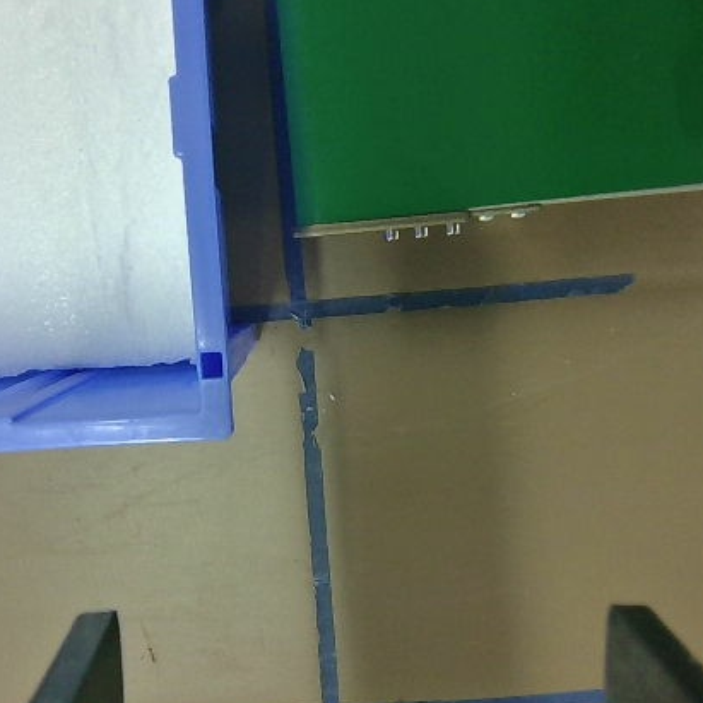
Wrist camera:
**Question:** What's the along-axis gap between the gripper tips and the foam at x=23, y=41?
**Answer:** ~26.0 cm.

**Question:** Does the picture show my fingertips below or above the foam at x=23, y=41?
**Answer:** Below.

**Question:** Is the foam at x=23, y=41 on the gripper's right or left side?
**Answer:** Left.

